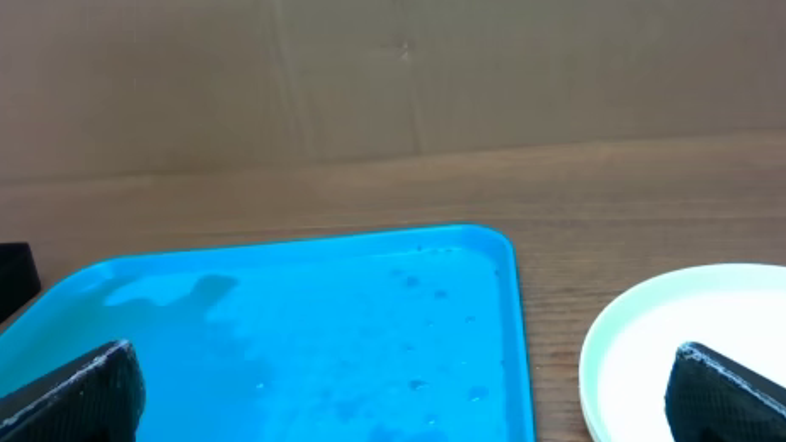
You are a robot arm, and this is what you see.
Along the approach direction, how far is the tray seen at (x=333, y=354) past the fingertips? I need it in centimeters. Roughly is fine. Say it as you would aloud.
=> Twenty-two centimetres.
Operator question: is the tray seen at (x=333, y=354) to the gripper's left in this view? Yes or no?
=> Yes.
